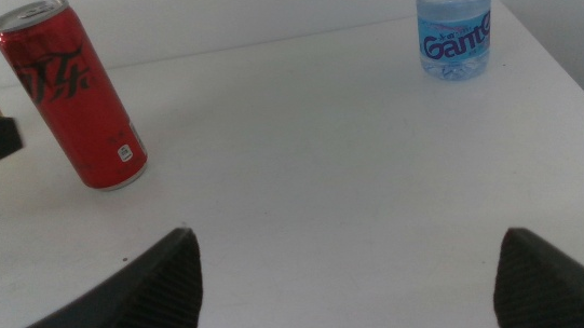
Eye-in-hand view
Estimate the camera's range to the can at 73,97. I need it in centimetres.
36.6 cm
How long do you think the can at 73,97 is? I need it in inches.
6.1 in
